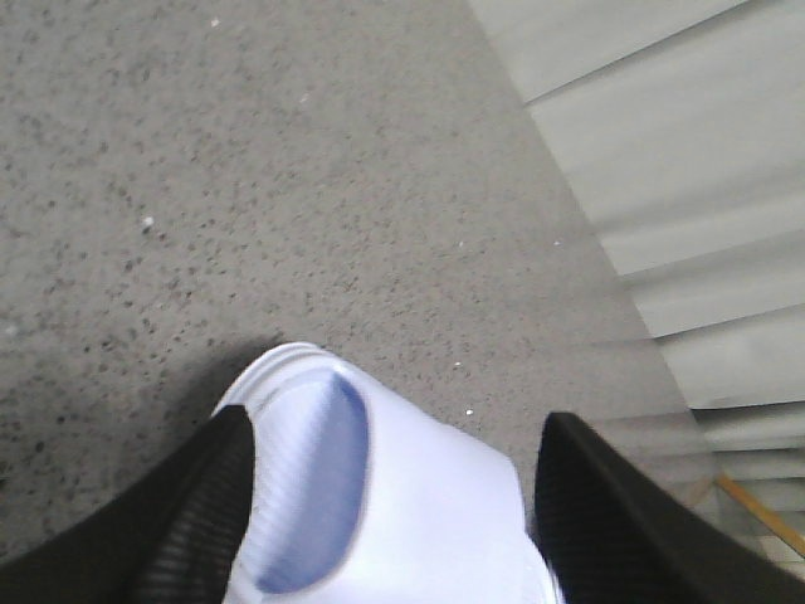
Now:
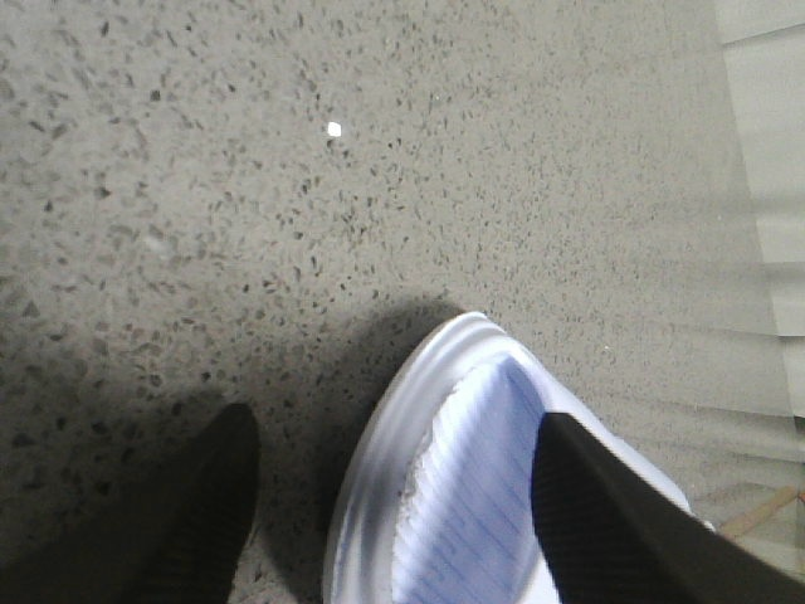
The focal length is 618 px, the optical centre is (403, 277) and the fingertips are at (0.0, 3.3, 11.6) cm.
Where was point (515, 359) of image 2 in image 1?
[336, 370]
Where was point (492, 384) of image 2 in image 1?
[321, 394]
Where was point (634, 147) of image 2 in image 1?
[449, 198]
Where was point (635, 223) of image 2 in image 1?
[465, 258]
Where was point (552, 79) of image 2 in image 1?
[353, 156]
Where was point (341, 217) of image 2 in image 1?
[166, 285]
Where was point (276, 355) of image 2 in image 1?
[123, 398]
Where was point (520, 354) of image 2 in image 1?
[342, 368]
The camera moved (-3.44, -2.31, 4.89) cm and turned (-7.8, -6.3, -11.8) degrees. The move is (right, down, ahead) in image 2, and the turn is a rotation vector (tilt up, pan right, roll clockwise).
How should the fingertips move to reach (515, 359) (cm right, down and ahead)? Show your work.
Match in image 1: (336, 370)
Lens distortion: small
Corrected for the turn = (336, 370) rotated by (7.8, 6.3, 11.8) degrees = (395, 277)
Parallax in x = 395 - 515 = -120 px
Pixels from centre = 395 - 403 = -8 px
Depth = (focal length * move right - pixels from centre * move ahead) / parallax = (618 * (-3.44) - (-8) * 4.89) / (-120) = (-2125.92 - (-39.12)) / (-120) = -2086.8 / (-120) = 17.4 cm
Right of the camera = (x - centre x) * depth / focal length = (515 - 403) * 17.4 / 618 = 3.2 cm
Down from the camera = (y - centre y) * depth / focal length = (359 - 277) * 17.4 / 618 = 2.3 cm
From the fingertips = (right, down, depth) - fingertips = (3.2, 2.3, 17.4) - (0.0, 3.3, 11.6) = (3.2, -1.0, 5.8) cm
Between the fingers? no
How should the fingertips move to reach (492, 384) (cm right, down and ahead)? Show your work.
Match in image 1: (321, 394)
Lens distortion: small
Corrected for the turn = (321, 394) rotated by (7.8, 6.3, 11.8) degrees = (377, 297)
Parallax in x = 377 - 492 = -115 px
Pixels from centre = 377 - 403 = -26 px
Depth = (focal length * move right - pixels from centre * move ahead) / parallax = (618 * (-3.44) - (-26) * 4.89) / (-115) = (-2125.92 - (-127.14)) / (-115) = -1998.78 / (-115) = 17.4 cm
Right of the camera = (x - centre x) * depth / focal length = (492 - 403) * 17.4 / 618 = 2.5 cm
Down from the camera = (y - centre y) * depth / focal length = (384 - 277) * 17.4 / 618 = 3.0 cm
From the fingertips = (right, down, depth) - fingertips = (2.5, 3.0, 17.4) - (0.0, 3.3, 11.6) = (2.5, -0.3, 5.8) cm
Between the fingers? no
